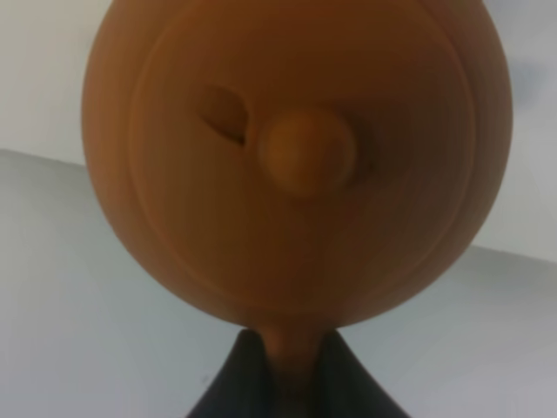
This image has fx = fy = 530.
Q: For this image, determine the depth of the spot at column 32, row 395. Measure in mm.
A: It's roughly 368 millimeters from the lens.
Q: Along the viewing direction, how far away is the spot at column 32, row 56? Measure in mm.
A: The spot at column 32, row 56 sits about 272 millimeters away.
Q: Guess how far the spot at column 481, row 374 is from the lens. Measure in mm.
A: About 379 millimeters from the camera.
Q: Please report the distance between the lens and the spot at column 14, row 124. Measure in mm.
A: It's 333 millimeters away.
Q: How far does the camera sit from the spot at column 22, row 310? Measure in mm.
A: That's 374 millimeters.
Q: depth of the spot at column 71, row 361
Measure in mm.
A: I'd estimate 374 millimeters.
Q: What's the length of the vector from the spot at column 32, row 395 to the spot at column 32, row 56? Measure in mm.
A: About 232 millimeters.
